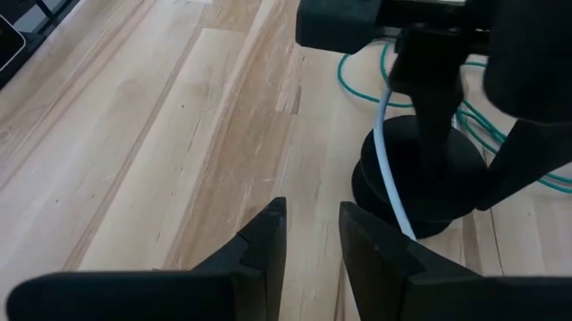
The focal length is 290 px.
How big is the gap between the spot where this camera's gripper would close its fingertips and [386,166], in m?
0.057

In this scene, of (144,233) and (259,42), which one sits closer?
(144,233)

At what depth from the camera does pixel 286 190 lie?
0.624 feet

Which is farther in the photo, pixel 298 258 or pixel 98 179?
pixel 98 179

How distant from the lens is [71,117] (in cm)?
22.3

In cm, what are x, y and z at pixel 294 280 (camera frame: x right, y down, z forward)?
(0.4, 6.7, 16.4)

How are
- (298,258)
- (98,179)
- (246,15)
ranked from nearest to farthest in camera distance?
(298,258)
(98,179)
(246,15)

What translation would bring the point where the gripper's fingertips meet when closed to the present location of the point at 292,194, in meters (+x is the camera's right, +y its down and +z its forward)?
(-0.007, 0.003, 0.080)

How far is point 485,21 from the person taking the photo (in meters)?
0.100

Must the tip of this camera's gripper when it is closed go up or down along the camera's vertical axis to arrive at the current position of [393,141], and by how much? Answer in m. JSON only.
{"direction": "up", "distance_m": 0.030}

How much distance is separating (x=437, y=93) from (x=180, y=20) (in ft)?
0.828

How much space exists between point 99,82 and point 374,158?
22.9cm

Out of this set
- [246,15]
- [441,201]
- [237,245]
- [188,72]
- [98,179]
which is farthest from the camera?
[246,15]

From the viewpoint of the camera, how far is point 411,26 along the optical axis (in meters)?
0.111

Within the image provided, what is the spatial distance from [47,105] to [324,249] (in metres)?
0.241

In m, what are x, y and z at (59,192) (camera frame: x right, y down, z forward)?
(-0.154, 0.020, 0.193)

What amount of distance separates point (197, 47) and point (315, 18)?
0.178m

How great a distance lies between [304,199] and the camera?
0.613 feet

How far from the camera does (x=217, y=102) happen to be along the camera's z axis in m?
0.226

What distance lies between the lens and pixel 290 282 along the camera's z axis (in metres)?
0.164

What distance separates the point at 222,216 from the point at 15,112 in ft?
0.630

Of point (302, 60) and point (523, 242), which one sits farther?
point (302, 60)

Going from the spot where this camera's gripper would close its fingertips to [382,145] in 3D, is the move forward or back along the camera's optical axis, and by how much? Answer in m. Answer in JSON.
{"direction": "forward", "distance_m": 0.041}

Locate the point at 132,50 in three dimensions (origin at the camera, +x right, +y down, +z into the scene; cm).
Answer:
(-13.8, -10.0, 25.6)

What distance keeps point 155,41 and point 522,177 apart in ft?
0.940

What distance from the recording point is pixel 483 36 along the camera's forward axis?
10.7cm

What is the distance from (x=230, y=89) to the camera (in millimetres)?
232
